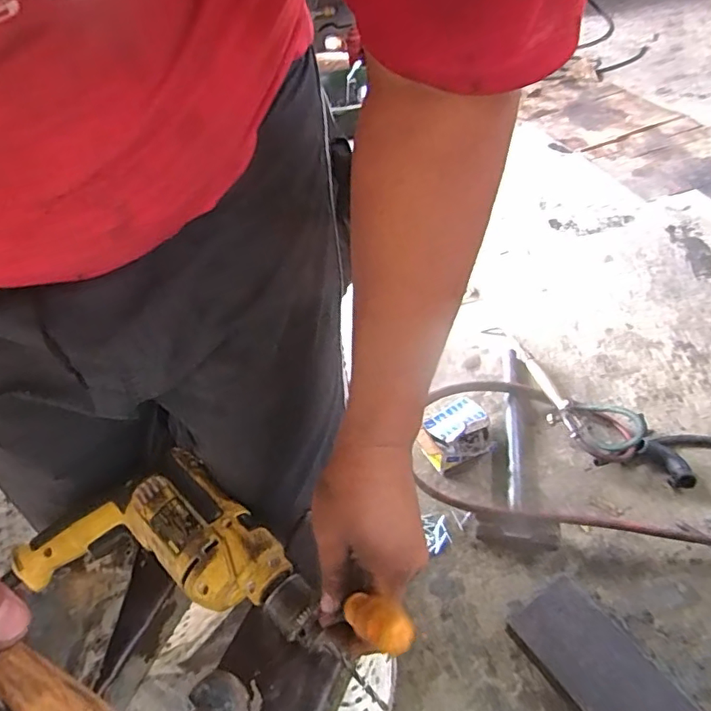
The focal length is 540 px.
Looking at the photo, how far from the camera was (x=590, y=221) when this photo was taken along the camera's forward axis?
5.184ft

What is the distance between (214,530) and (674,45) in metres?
2.737

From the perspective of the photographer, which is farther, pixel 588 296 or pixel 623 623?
pixel 588 296

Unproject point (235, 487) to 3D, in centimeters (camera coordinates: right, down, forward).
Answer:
(-11.0, 12.0, 49.1)

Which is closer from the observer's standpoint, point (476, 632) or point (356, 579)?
point (356, 579)

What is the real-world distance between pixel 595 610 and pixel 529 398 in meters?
0.450

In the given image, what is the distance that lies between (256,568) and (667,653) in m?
0.775

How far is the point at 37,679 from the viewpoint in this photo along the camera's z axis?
0.214 metres

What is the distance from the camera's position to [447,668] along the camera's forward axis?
868 millimetres

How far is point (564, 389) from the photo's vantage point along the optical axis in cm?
120.6

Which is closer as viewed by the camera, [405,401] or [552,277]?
[405,401]

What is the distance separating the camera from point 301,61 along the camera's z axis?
0.388m

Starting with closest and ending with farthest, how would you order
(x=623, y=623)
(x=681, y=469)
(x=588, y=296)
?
(x=623, y=623) → (x=681, y=469) → (x=588, y=296)

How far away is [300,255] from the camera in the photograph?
16.17 inches

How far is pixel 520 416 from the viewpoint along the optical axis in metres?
1.161

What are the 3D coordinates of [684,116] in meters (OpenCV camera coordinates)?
(1.173, -0.850, 1.919)

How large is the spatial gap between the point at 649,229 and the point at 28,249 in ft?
5.378

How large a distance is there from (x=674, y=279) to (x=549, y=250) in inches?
12.81

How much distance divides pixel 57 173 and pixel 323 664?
39.8cm

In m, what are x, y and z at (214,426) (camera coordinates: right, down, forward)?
(-0.119, 0.061, 0.457)

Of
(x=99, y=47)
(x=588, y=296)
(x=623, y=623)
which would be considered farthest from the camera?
(x=588, y=296)

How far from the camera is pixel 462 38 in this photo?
242 millimetres

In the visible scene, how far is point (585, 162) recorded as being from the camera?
5.855 ft
